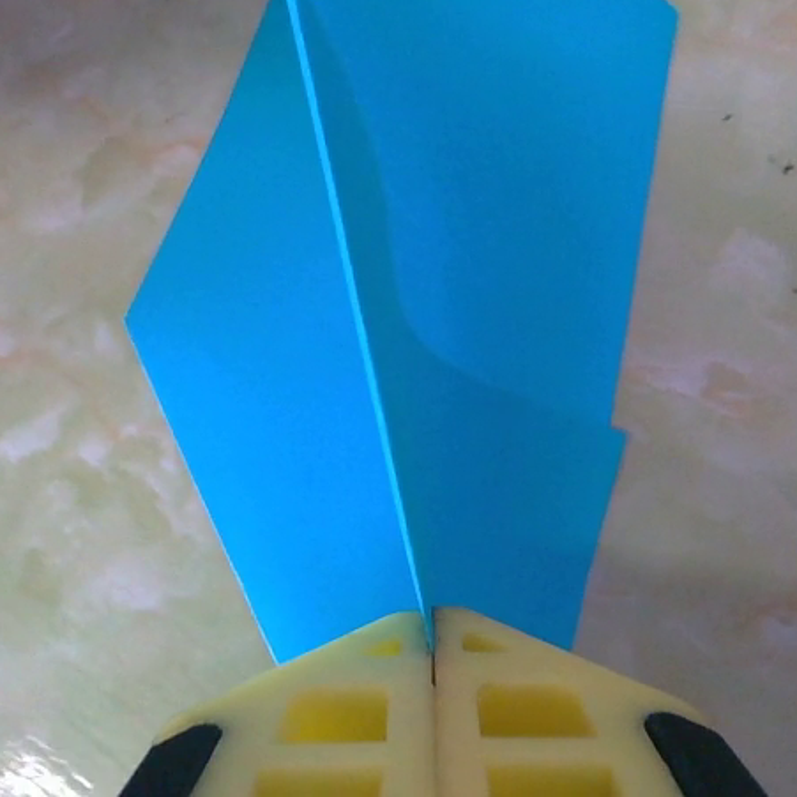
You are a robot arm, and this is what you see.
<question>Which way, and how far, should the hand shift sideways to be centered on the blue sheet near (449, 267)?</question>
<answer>Right 4 mm</answer>
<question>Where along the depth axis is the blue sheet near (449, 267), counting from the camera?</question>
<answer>138 mm</answer>
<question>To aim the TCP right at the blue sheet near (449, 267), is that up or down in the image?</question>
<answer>Up</answer>
